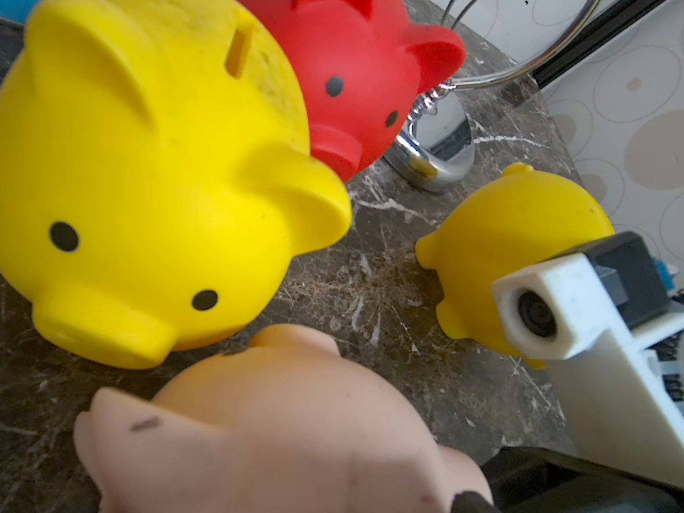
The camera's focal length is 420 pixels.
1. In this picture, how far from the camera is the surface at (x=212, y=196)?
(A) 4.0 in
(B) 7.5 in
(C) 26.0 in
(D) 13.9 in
(A) 4.0 in
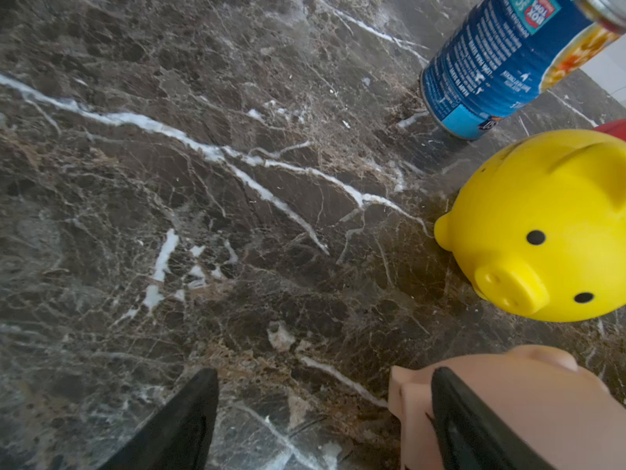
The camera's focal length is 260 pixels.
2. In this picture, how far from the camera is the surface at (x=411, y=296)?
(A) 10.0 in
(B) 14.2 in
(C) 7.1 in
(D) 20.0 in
(C) 7.1 in
